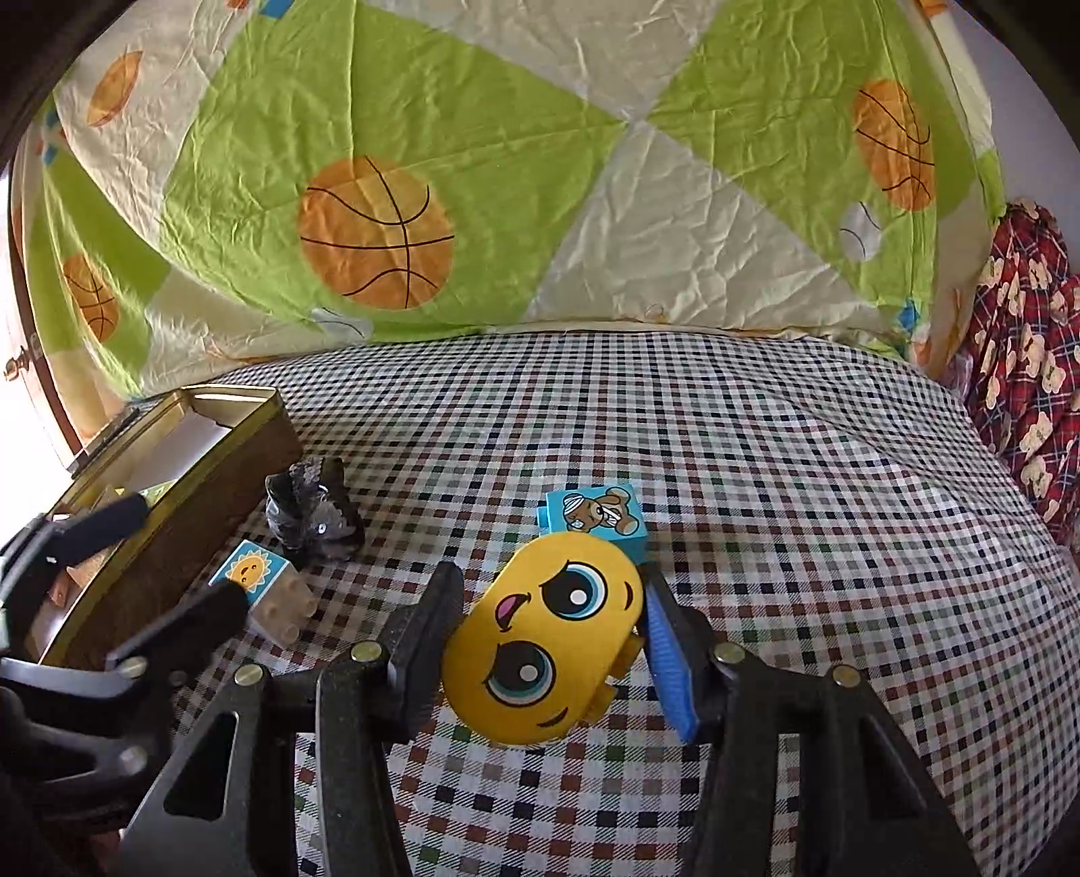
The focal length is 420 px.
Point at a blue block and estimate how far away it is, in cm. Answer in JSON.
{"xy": [609, 513], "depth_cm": 16.7}
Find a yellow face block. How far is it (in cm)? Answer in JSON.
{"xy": [534, 653], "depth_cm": 9.1}
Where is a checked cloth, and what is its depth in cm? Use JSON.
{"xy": [827, 504], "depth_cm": 19.7}
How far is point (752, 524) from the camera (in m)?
0.19
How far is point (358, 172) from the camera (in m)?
0.27
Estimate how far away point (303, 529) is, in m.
0.17
